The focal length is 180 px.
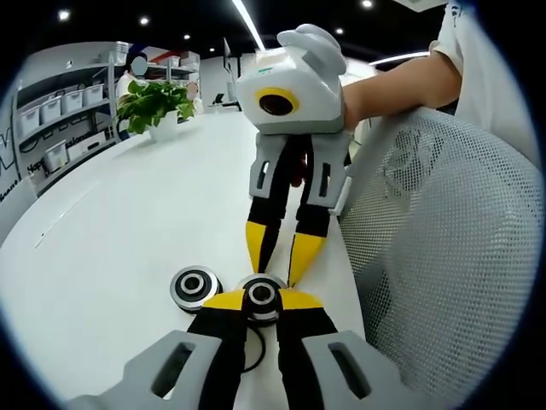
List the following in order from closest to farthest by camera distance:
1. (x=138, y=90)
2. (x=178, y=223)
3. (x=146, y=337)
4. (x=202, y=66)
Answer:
1. (x=146, y=337)
2. (x=178, y=223)
3. (x=138, y=90)
4. (x=202, y=66)

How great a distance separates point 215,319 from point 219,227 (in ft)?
0.483

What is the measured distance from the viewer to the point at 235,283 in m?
0.150

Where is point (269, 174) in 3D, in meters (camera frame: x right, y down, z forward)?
(0.000, -0.029, 0.156)

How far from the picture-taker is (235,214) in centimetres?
23.4

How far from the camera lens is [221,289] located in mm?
136

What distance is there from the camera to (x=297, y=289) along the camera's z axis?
147 millimetres

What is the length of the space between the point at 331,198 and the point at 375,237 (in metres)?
0.107

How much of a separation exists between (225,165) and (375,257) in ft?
1.094

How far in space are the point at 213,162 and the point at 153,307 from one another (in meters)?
0.337

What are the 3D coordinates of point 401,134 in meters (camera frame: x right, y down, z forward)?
(0.176, -0.098, 0.178)

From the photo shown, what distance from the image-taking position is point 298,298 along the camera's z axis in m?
0.093

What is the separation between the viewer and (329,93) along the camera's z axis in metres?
0.095

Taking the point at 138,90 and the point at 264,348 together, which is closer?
the point at 264,348

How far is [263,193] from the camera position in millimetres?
157

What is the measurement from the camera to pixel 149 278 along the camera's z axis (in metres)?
0.141
